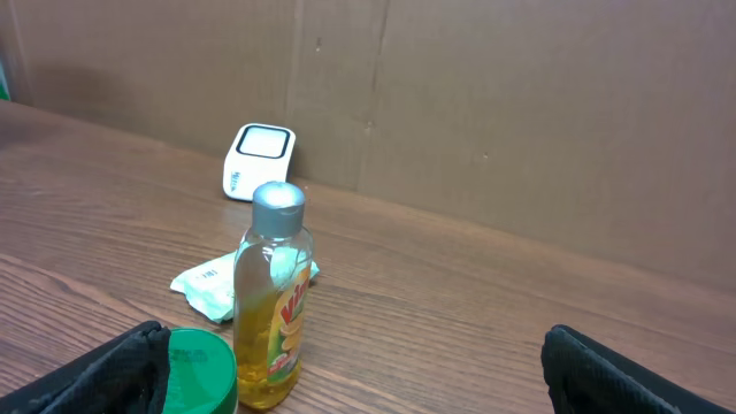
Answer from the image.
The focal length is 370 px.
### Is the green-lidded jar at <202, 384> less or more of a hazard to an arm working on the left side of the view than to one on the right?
more

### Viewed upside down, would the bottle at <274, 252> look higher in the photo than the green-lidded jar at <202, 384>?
no

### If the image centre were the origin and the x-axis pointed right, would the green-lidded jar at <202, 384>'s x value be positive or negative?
negative

